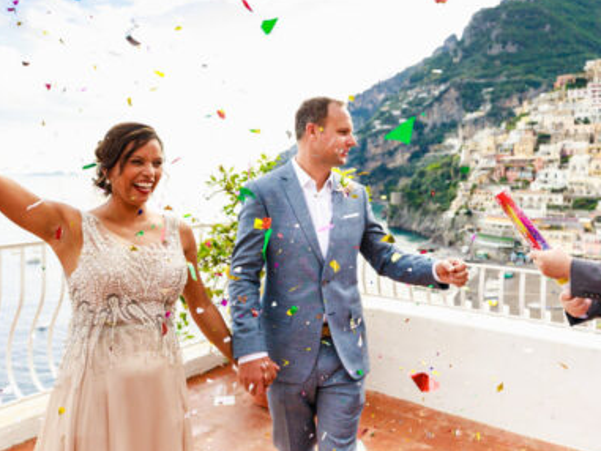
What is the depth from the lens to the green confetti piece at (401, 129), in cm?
227.1
